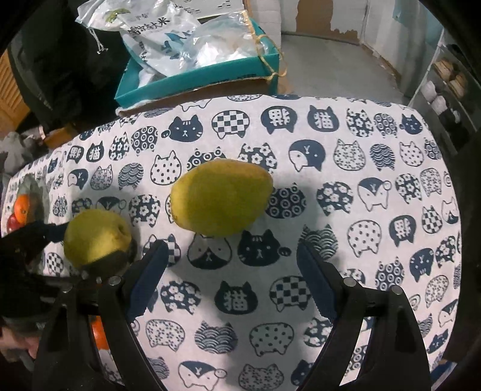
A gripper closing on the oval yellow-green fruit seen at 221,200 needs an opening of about 7.5 cm.
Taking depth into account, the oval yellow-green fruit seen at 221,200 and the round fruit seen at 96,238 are 11.7 cm apart.
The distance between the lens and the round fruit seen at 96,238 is 12.7 cm.
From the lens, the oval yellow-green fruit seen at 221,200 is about 12.4 cm away.
